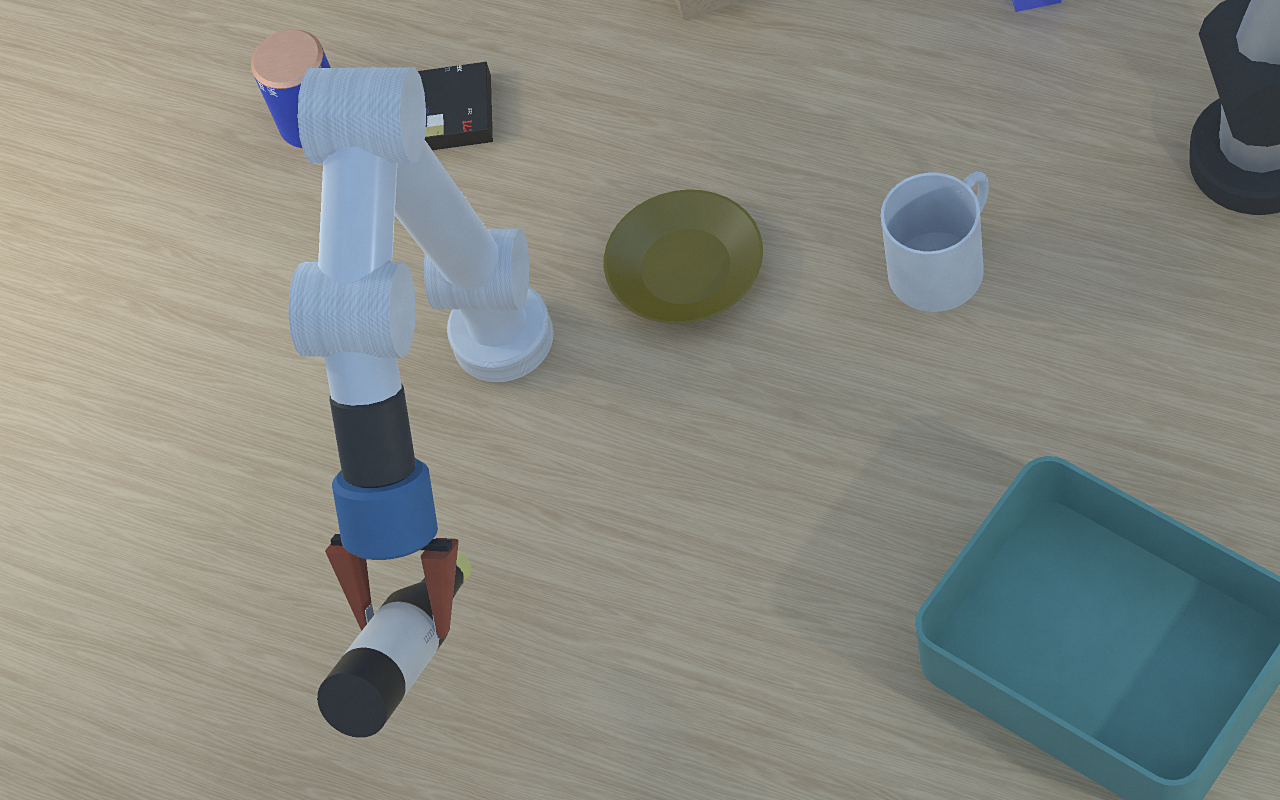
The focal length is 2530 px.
closer to camera: the bottle near 384,660 or the surface at 300,70?
the bottle near 384,660
distance camera the mug near 934,239
about 2.4 m
In this picture, how far from the camera is the plate near 683,256?
about 2.5 m
What's the distance to the box near 458,105 from the camera position?
about 2.6 m
